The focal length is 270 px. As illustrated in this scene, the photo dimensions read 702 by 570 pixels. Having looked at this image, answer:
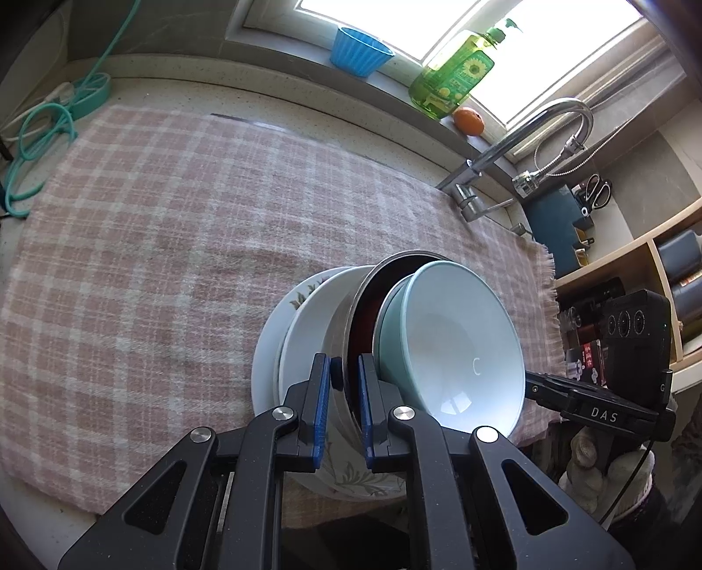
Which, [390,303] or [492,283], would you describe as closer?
[390,303]

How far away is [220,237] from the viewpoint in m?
0.212

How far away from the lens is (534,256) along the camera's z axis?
549 mm

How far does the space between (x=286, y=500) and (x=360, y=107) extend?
21.87 inches

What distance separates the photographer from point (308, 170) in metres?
0.292

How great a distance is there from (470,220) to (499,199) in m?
0.322

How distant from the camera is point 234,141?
0.840 ft

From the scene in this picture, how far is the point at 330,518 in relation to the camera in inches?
6.81

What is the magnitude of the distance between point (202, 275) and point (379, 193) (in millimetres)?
244

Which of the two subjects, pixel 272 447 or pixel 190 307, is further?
pixel 190 307

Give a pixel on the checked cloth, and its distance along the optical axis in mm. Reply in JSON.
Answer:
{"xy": [153, 245], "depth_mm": 181}

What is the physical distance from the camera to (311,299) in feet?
0.569

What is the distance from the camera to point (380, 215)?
317 millimetres

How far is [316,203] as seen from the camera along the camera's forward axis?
279mm

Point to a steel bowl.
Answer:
(340, 316)

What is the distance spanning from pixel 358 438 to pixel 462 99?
22.29 inches

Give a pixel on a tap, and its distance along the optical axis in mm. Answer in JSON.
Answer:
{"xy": [502, 147], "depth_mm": 320}

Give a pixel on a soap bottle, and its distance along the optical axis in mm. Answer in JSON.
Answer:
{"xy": [456, 73], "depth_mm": 334}

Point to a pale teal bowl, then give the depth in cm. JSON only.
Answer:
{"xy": [456, 346], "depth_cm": 15.6}

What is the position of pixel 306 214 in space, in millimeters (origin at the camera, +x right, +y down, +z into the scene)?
(-41, -79, 267)

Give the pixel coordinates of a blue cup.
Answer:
(360, 50)

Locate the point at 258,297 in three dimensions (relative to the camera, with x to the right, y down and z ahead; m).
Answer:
(-0.073, 0.005, 0.216)

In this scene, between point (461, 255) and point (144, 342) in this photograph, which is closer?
point (144, 342)
